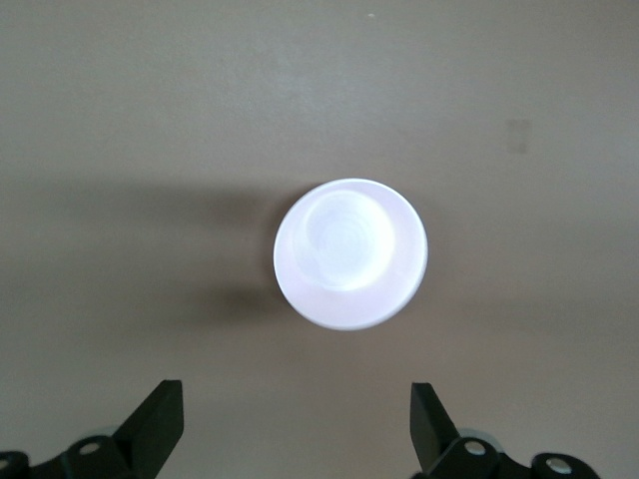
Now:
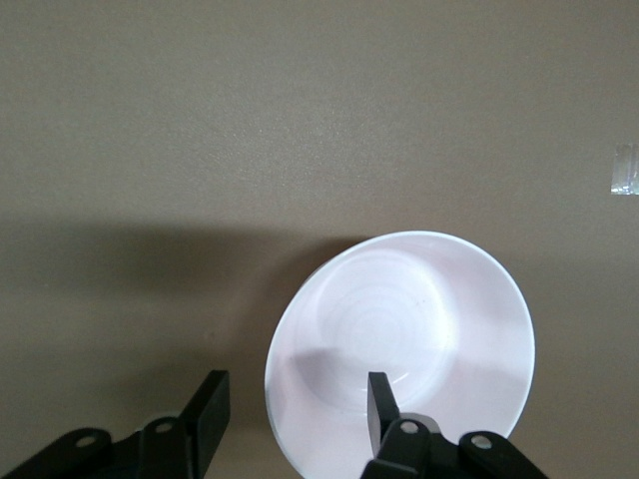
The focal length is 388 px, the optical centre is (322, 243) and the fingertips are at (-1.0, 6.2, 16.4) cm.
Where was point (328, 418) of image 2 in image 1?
[314, 287]
